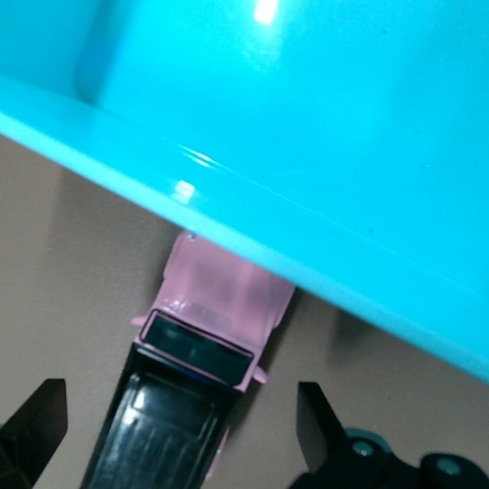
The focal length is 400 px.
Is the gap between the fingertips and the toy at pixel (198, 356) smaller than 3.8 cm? yes
